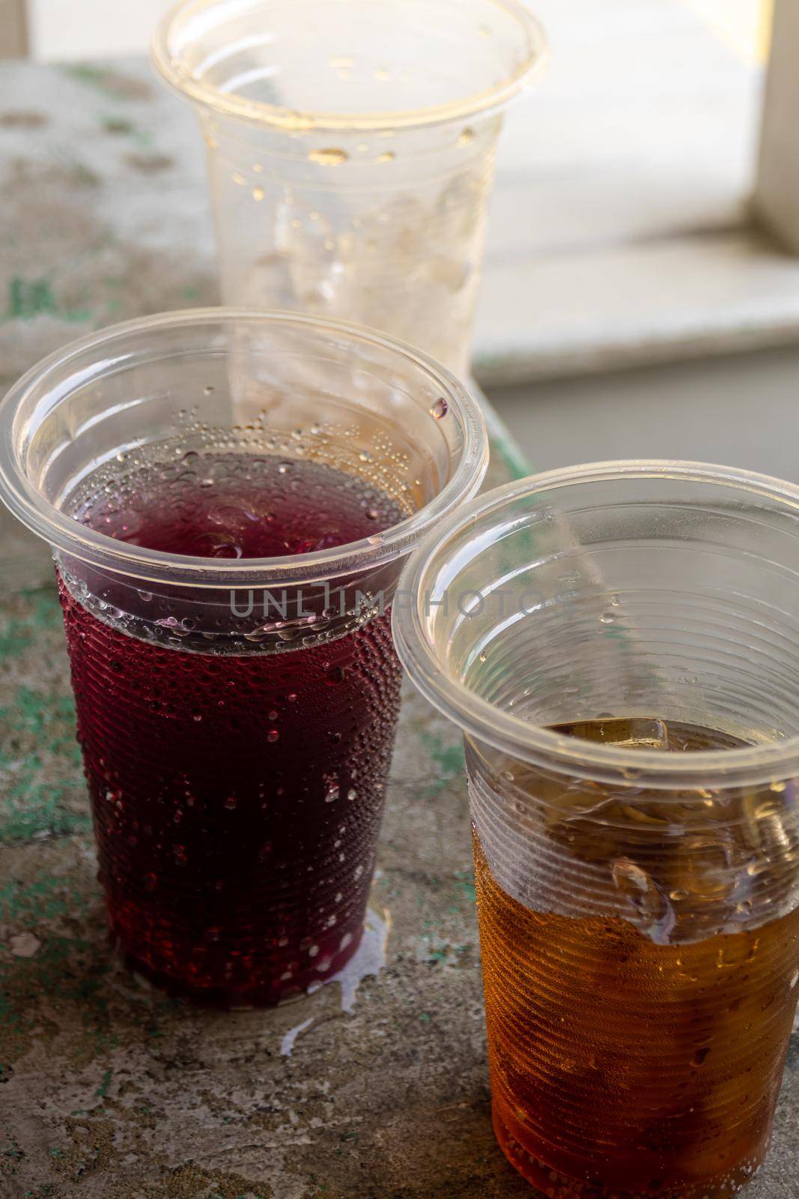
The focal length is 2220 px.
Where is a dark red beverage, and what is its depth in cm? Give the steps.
Position in the image: (233, 741)
Edges: (228, 458), (242, 1000)
Apparent size = sqrt((242 - 228)**2 + (1000 - 458)**2) = 542 px
Physical size ~ 10.3 cm
Depth = focal length * physical size / apparent size = 2220 * 10.3 / 542 = 42.2 cm
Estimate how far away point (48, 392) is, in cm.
42.1
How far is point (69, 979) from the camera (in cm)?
44.4
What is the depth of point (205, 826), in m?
0.41
